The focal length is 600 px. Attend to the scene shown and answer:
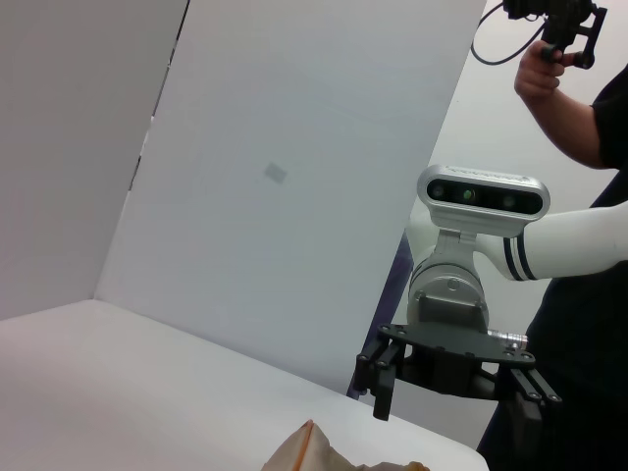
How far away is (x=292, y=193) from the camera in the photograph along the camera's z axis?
87.4 centimetres

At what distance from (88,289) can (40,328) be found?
174 mm

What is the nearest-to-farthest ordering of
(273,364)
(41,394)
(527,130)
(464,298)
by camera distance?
(464,298)
(41,394)
(273,364)
(527,130)

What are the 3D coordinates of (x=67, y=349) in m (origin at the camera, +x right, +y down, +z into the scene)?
(-0.273, 0.127, 0.684)

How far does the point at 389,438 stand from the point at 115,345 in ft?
1.181

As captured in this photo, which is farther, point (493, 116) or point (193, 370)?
point (493, 116)

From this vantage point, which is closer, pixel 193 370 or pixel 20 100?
pixel 20 100

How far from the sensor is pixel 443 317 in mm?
443

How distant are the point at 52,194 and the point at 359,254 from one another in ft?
1.356

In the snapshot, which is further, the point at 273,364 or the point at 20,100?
the point at 273,364

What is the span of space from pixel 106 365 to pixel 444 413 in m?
1.474

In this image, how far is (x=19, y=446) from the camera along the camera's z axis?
0.470 metres

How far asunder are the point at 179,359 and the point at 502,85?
1415mm

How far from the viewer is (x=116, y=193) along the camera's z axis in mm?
870

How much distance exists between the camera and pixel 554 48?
87.9 cm

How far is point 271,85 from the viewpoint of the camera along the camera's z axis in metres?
0.872

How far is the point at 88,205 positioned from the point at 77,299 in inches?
5.87

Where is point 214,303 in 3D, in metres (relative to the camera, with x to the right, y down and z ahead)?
(-0.139, 0.098, 0.893)

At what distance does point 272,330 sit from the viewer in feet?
2.897

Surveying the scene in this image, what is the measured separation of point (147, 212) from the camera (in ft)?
2.959

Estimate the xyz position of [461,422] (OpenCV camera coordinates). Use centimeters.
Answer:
(49.2, 58.9, 192.2)

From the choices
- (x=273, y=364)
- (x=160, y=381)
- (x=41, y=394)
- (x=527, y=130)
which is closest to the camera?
(x=41, y=394)

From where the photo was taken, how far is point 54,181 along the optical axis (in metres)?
0.712
